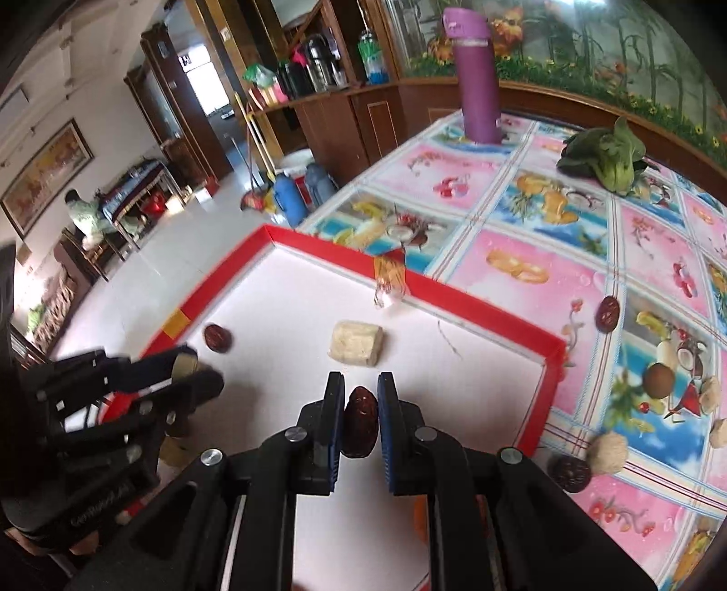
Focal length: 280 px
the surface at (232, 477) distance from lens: 6.2 cm
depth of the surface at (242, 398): 17.1 cm
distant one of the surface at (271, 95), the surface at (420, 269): the surface at (271, 95)
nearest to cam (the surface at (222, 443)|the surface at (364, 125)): the surface at (222, 443)
